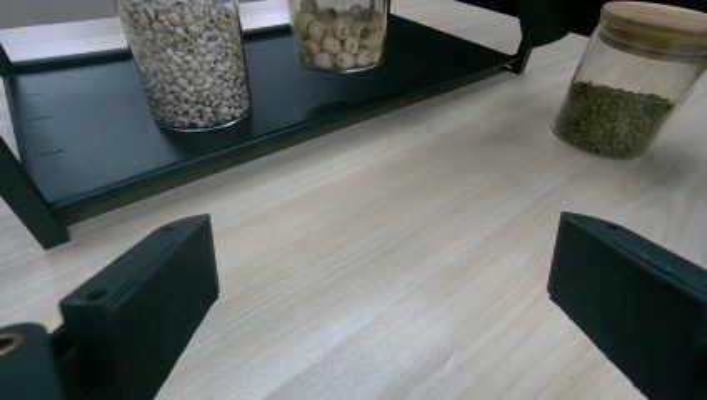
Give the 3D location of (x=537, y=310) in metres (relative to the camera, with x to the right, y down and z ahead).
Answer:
(0.076, 0.045, 0.146)

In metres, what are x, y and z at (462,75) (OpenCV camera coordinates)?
(0.094, -0.105, 0.306)

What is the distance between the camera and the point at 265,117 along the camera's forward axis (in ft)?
0.785

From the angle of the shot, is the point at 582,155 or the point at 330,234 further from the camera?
the point at 582,155

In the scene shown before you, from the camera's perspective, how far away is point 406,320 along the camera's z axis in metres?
0.138

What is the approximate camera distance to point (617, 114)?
226 mm

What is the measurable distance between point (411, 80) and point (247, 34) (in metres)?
0.176

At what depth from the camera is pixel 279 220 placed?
0.571ft

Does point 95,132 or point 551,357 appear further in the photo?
point 95,132

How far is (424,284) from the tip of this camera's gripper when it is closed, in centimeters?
5.3

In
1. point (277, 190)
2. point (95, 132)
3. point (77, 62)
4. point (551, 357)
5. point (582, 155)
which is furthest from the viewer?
point (77, 62)

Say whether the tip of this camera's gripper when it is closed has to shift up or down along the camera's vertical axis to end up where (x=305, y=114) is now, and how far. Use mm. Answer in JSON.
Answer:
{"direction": "up", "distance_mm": 64}

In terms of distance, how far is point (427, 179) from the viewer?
0.687 ft

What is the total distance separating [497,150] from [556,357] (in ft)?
0.473

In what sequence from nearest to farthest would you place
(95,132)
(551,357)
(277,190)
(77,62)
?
(551,357)
(277,190)
(95,132)
(77,62)

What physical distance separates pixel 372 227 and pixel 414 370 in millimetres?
70

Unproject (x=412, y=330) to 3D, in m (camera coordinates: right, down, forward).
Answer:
(0.023, 0.049, 0.135)

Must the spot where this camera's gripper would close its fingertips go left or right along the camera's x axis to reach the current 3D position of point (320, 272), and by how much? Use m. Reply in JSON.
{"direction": "left", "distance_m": 0.024}

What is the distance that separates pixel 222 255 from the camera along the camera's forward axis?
154 mm

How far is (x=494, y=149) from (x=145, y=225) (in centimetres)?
21.1

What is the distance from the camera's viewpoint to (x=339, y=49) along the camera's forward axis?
24.7cm

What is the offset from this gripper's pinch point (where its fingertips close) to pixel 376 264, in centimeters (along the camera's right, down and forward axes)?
(0.0, 2.2, 4.6)

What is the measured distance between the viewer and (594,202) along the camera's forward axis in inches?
8.09

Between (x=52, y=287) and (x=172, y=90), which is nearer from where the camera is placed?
(x=52, y=287)

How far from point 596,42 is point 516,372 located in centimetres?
21.3

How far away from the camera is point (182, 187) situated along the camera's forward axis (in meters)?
0.188

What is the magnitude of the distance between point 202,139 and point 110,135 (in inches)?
2.16
